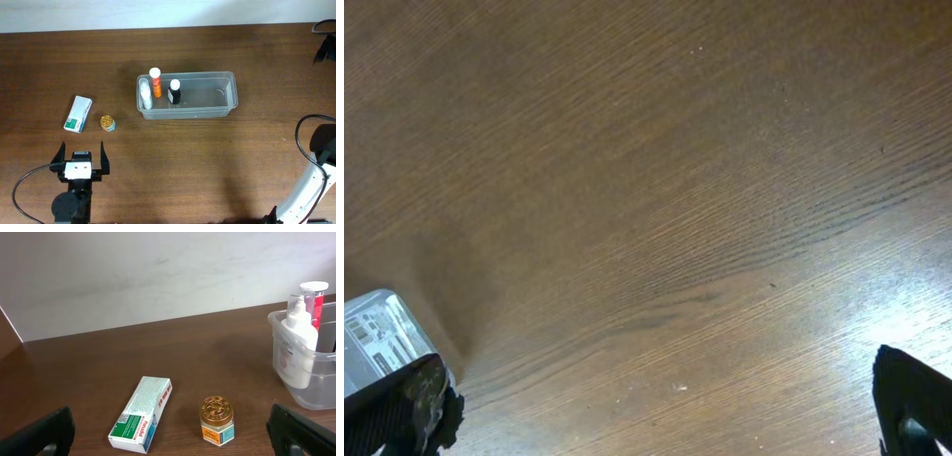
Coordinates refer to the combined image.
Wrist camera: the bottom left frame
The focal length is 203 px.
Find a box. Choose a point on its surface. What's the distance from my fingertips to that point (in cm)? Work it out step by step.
Where the fingertips would meet: pixel (170, 415), depth ≈ 9.5 cm
Box: pixel (142, 414), depth ≈ 28.0 cm
Forward = object depth - fingertip depth = 28.0 - 9.5 = 18.5 cm
Right of the fingertips ≈ -4.1 cm
Down from the fingertips ≈ 6.4 cm
Total distance = √(forward² + right² + down²) = √(18.5² + (-4.1)² + 6.4²) = 20.0 cm
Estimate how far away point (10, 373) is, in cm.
51.4
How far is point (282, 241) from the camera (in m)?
0.523
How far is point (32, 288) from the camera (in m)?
0.598
